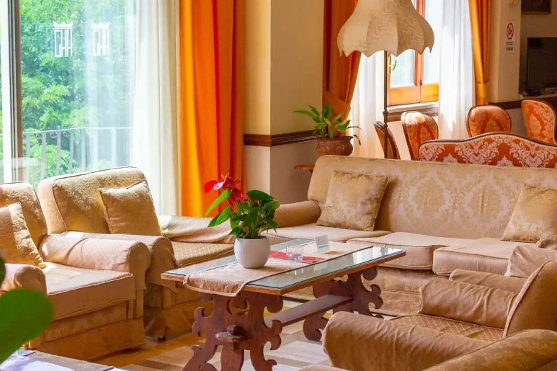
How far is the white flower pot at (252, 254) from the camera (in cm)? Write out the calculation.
Edge pixels: (234, 251), (270, 251)
Actual size ≈ 16.4 cm
Apparent size = 270 − 234 = 36 px
Focal length ≈ 1030 px
Depth = focal length × actual size / apparent size = 1030 × 16.4 / 36 = 469.2 cm
